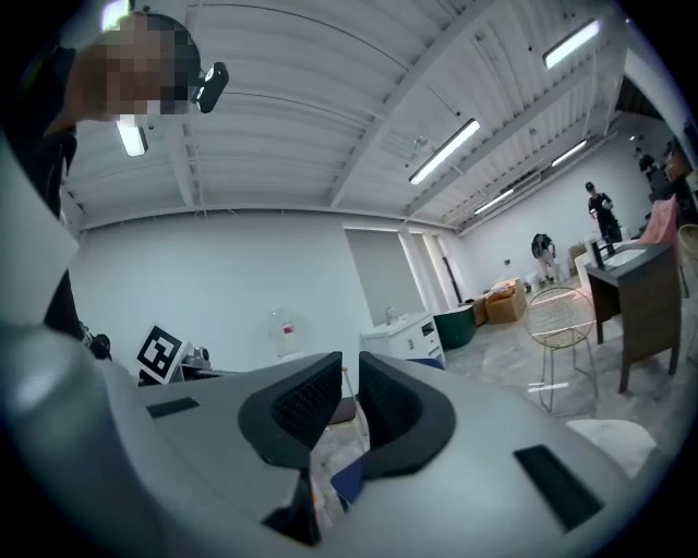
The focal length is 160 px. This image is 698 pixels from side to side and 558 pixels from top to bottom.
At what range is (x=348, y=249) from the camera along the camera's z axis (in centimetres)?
249.1

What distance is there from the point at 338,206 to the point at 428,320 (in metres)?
2.135

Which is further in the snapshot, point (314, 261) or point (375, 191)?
point (375, 191)

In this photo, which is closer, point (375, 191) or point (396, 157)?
point (396, 157)

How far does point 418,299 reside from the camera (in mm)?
3062

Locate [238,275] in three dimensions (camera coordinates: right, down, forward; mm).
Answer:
(-1233, 28, 1601)

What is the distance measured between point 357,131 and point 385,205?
5.702 ft

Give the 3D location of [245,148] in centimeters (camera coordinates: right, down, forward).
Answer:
(-106.2, -125.3, 126.5)

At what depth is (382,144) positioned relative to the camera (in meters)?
1.703

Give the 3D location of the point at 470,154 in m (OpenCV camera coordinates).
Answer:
(1.967, -1.956, 2.015)

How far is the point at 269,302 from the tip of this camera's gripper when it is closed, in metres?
1.815

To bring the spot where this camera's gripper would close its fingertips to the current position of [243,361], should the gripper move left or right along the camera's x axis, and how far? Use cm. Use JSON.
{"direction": "left", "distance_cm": 104.0}

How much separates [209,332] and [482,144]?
4.385 m

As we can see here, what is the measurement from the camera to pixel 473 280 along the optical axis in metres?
4.264

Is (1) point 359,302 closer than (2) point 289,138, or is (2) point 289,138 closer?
(2) point 289,138

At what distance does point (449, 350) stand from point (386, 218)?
2.739 metres

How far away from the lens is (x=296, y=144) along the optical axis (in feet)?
4.714

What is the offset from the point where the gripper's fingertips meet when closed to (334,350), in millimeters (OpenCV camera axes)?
(-191, 855, 1709)

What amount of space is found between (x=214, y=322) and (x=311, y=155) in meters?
2.063

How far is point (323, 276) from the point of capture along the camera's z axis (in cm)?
210.5

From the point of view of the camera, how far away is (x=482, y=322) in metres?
2.655

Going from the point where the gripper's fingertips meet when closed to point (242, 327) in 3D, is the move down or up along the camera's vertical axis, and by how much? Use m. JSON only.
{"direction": "down", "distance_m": 0.500}

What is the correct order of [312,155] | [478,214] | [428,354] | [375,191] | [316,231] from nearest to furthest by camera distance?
[312,155], [428,354], [316,231], [375,191], [478,214]

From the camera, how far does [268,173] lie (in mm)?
1668

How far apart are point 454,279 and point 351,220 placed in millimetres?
3147

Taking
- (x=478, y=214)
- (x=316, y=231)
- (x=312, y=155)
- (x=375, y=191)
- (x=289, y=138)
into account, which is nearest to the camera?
(x=289, y=138)

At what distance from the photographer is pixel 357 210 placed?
8.631 feet
